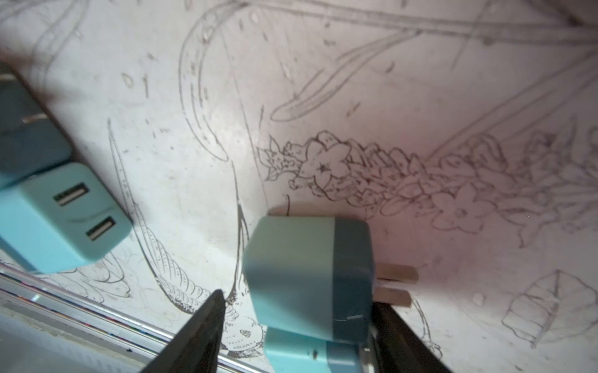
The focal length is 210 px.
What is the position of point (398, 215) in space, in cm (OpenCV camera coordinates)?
(4.1, 1.2, 8.3)

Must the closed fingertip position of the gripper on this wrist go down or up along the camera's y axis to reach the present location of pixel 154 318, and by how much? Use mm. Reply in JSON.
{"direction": "down", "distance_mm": 46}

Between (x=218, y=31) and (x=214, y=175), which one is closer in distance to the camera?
(x=218, y=31)

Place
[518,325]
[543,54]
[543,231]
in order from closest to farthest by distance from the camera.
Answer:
[543,54], [543,231], [518,325]

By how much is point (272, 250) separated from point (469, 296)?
3.65 inches

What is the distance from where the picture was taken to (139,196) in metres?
0.10

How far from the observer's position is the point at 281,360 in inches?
3.83

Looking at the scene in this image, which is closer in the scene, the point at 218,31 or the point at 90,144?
the point at 218,31

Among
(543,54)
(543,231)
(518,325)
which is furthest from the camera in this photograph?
(518,325)

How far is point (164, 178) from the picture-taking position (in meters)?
0.10

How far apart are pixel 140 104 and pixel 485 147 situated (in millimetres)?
122

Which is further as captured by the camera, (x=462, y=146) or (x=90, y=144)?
(x=90, y=144)

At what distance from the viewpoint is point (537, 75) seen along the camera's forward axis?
5.6 cm

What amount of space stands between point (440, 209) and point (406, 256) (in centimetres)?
2.5

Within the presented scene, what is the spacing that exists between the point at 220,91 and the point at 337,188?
5.4cm

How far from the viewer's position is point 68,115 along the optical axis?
0.09 m

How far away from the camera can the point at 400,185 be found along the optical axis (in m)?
0.08

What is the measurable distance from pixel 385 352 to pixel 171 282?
4.89 inches

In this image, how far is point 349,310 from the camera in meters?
0.07

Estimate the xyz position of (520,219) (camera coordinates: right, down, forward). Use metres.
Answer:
(0.081, 0.012, 0.074)

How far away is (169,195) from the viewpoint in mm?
99

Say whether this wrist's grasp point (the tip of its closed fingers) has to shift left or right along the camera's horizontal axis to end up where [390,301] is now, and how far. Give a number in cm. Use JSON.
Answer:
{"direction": "right", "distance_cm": 3.7}

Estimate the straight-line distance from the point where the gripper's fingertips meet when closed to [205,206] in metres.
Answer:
0.06

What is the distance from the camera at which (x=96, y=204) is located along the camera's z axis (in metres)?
0.10

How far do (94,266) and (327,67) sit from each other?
0.18 meters

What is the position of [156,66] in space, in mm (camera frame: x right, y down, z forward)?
(-48, -38, 72)

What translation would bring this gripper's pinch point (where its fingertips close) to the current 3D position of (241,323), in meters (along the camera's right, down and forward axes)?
(-0.036, 0.037, 0.045)
